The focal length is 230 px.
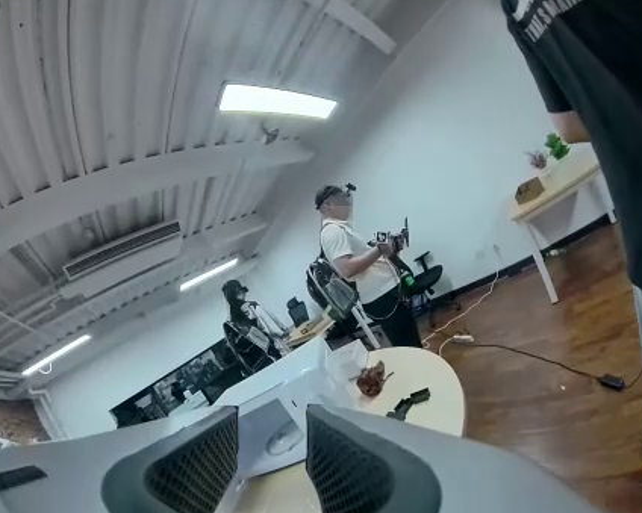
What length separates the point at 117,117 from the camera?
1204 millimetres

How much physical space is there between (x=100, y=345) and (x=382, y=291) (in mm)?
4381

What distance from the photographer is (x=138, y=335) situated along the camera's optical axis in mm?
3045

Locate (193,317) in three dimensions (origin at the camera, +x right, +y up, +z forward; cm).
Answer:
(-243.8, -112.4, 381.2)

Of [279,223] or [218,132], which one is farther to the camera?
[279,223]

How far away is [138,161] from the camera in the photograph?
164.0 cm

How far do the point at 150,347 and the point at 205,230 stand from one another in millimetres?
2336

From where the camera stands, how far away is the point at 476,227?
2406 millimetres

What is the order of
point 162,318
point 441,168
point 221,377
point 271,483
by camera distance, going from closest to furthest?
point 271,483, point 221,377, point 441,168, point 162,318

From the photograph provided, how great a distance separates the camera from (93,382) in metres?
2.230

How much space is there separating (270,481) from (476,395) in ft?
4.816

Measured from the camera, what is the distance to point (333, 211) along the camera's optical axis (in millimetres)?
1474

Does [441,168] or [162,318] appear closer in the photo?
[441,168]

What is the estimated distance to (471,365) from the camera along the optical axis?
1577 mm

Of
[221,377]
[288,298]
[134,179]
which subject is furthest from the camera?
[288,298]

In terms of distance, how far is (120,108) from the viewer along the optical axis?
117.2 cm

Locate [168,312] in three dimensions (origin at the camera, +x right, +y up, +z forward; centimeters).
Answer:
(-282.1, -98.8, 356.0)

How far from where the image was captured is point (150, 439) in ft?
0.149

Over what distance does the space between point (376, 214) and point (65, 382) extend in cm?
554.9

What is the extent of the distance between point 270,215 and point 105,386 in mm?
4295

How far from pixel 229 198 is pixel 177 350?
2.861 metres

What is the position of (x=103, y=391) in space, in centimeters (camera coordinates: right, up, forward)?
(-354.7, -215.1, 228.2)

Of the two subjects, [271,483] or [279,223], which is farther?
[279,223]
